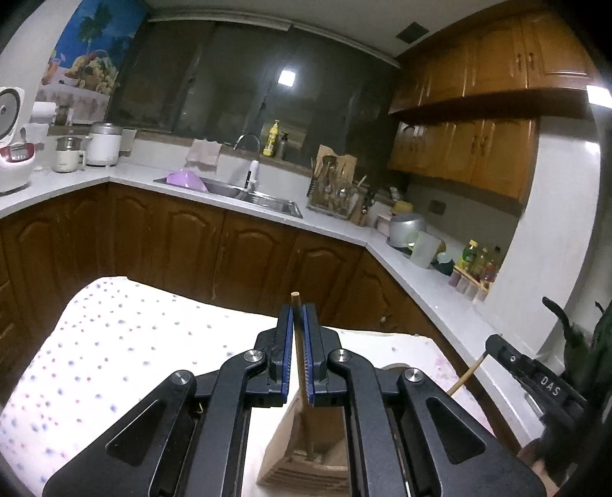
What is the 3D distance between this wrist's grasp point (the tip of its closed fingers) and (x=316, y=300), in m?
1.172

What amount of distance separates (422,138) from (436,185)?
0.382 m

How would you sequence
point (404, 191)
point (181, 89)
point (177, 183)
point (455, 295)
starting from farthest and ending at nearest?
1. point (404, 191)
2. point (181, 89)
3. point (177, 183)
4. point (455, 295)

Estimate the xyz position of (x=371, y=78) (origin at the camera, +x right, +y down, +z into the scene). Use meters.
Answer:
(0.621, -1.398, 1.466)

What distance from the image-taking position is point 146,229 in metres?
1.040

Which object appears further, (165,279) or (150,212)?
(165,279)

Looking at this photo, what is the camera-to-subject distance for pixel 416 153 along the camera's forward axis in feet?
4.196

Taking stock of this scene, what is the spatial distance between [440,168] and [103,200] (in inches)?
71.37

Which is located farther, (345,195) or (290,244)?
(345,195)

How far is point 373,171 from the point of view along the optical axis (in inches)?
67.49

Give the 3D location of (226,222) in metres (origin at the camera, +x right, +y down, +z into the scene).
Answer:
(-0.322, -0.136, 1.076)

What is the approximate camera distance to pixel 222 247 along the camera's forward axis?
111.9 centimetres

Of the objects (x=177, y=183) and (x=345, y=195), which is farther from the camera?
(x=345, y=195)

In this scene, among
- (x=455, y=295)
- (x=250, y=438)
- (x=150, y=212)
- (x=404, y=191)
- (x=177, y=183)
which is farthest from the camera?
(x=404, y=191)

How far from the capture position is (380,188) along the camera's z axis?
1.765m

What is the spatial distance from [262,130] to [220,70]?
645mm

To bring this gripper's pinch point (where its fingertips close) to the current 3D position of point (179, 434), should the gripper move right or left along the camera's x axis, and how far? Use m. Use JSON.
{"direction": "left", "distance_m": 0.032}

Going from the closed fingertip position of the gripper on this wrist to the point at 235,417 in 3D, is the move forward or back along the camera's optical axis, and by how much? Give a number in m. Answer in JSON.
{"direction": "back", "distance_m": 0.080}

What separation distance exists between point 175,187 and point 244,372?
115.8cm

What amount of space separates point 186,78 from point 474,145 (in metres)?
1.986

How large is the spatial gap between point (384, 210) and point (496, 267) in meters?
0.994

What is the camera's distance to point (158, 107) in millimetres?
1389

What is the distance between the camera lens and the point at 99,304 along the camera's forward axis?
30.0 cm

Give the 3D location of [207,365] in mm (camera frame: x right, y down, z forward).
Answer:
(-128, 167, 300)

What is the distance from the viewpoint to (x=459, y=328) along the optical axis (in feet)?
1.768

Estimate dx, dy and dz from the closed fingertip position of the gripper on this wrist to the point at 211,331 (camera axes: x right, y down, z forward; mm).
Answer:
(-140, 101, 234)

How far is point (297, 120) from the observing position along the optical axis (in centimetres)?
156.2
